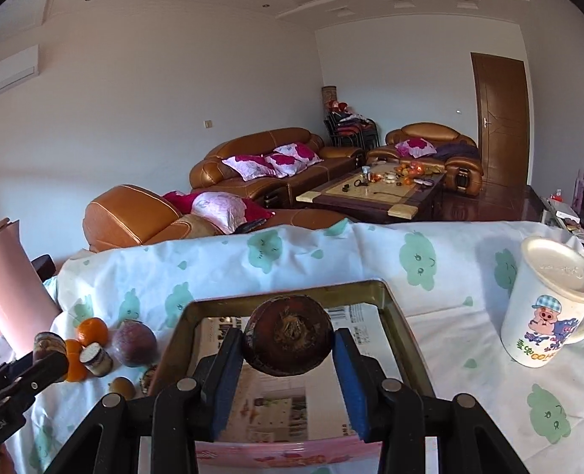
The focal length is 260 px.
Distance of the open tin at (402, 328) from the lens?
Approximately 0.18 m.
camera to the spot at (298, 46) distance pls
The camera is 3.48 m from the spot at (298, 46).
What's the range from the camera to the spot at (401, 372)?
Estimated at 0.18 m.
